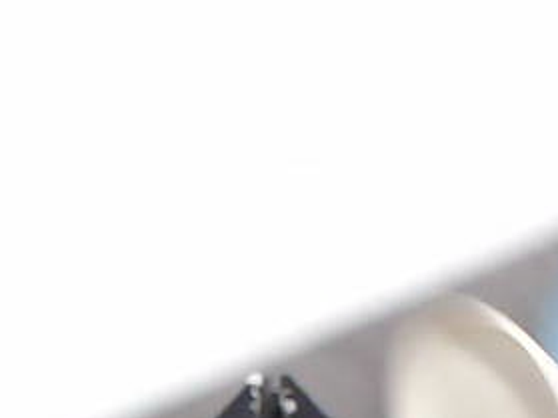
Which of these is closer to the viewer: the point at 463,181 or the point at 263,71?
It's the point at 263,71.
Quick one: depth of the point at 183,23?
Roughly 830 mm.
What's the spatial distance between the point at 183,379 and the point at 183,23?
Close to 359 mm.
